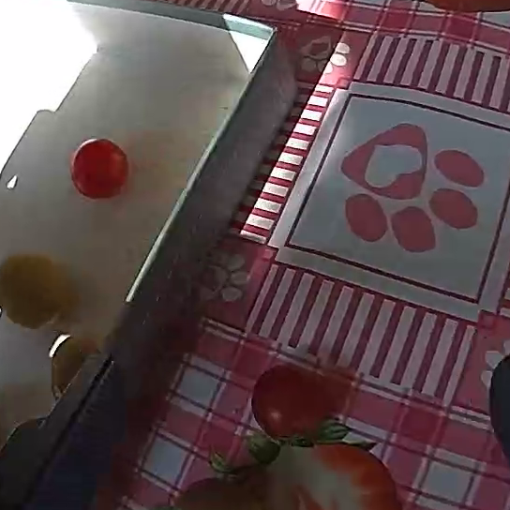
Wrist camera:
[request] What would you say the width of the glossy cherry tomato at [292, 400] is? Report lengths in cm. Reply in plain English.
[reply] Approximately 2.3 centimetres.
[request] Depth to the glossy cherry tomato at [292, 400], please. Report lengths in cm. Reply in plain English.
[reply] The camera is 14.9 centimetres from the glossy cherry tomato at [292, 400].
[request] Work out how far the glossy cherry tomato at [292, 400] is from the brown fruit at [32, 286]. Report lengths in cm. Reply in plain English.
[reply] They're about 9.4 centimetres apart.
